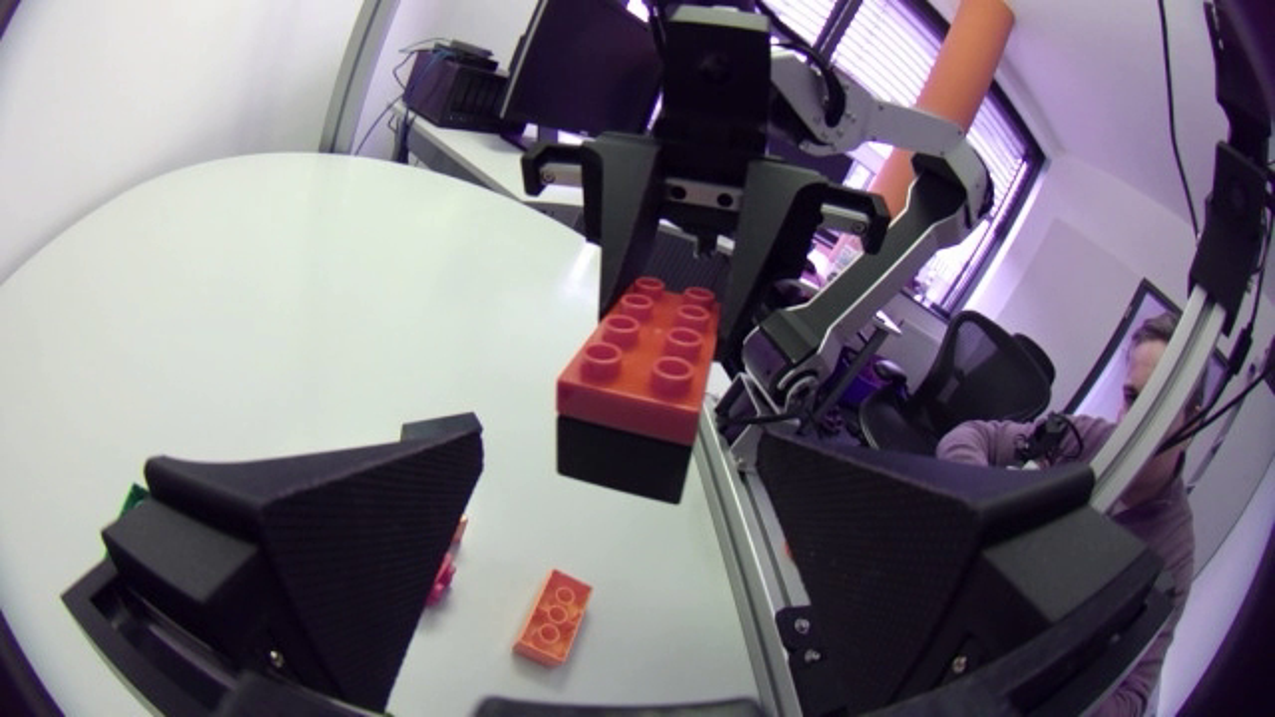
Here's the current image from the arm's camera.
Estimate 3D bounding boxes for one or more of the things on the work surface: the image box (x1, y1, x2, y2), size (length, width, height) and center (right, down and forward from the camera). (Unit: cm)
1. orange toy brick: [514, 570, 592, 667], [6.5, 3.3, 2.4], [-5.3, 17.4, 25.8] cm

